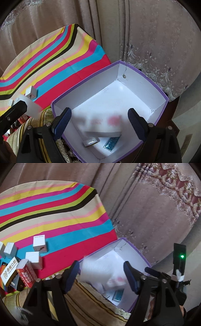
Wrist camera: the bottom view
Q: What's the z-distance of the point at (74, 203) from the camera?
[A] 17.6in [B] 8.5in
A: A
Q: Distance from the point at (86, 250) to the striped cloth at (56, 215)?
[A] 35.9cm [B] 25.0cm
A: B
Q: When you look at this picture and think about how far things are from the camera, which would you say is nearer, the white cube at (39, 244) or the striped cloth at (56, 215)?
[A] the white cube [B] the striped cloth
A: A
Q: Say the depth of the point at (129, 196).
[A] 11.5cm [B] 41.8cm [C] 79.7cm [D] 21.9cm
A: C
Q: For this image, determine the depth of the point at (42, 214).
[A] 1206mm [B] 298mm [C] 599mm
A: B
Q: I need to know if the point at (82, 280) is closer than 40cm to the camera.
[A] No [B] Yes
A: B
